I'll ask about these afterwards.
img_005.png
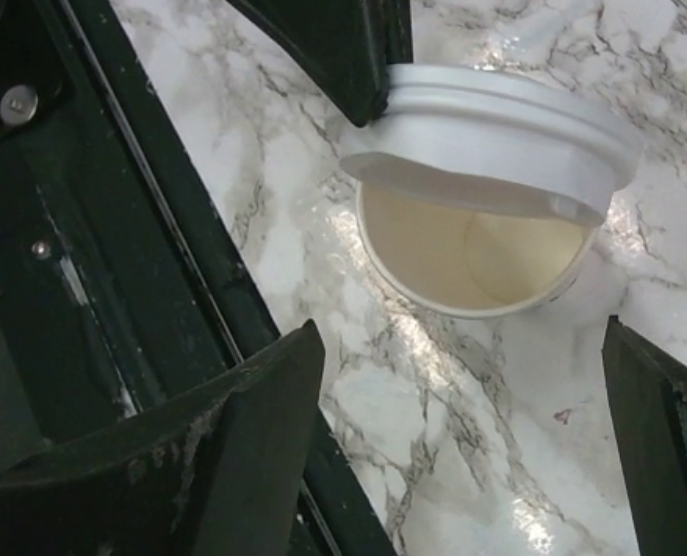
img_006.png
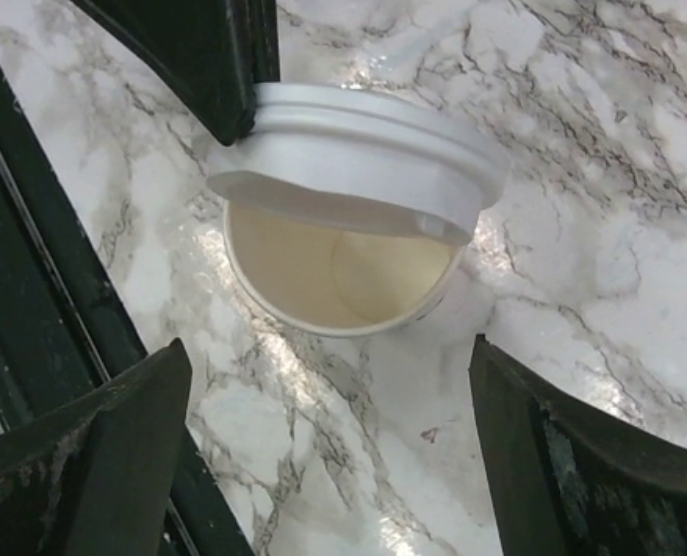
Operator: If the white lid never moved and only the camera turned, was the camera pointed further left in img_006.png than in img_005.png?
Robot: no
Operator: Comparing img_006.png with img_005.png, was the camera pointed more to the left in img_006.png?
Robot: no
